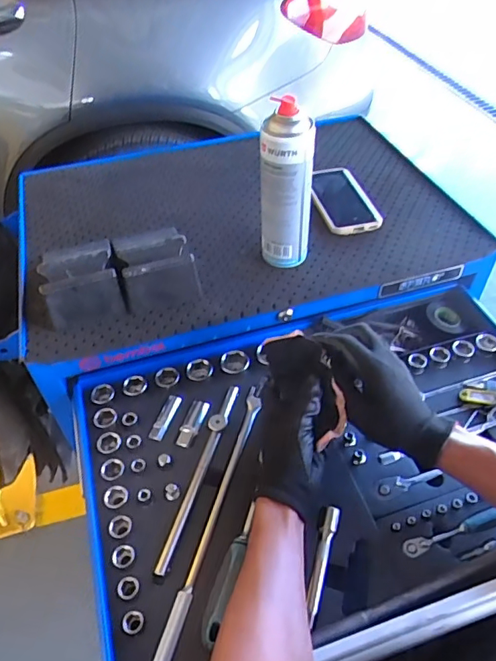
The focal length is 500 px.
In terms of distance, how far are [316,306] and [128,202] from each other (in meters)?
0.357

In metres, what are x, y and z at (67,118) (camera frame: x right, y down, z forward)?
(-0.507, -0.594, 1.412)

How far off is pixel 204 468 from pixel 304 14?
138.3 centimetres

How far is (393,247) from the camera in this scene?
28.85 inches

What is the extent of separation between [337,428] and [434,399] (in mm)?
179

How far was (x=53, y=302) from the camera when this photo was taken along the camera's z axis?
602 millimetres

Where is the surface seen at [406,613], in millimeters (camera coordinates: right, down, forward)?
(147, 262, 467)

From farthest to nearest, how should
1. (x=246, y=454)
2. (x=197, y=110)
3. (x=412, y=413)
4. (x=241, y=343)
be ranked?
(x=197, y=110) > (x=241, y=343) > (x=246, y=454) > (x=412, y=413)

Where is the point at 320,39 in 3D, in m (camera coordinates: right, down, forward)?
(0.224, -0.894, 1.547)

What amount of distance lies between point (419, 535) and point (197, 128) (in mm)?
1291

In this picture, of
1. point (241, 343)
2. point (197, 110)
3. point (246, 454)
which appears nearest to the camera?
point (246, 454)

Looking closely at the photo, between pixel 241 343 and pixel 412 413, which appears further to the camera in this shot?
pixel 241 343

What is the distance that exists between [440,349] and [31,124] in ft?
4.623

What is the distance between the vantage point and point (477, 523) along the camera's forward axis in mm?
535

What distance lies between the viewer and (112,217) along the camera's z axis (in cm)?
79.0

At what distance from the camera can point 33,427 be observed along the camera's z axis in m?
0.843

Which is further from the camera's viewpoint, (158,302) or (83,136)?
(83,136)

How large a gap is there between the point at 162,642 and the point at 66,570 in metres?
1.029

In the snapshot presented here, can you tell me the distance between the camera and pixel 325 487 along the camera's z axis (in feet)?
1.878

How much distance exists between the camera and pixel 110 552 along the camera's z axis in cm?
52.4

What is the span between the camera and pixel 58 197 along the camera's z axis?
2.731 ft

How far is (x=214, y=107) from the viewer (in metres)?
1.446
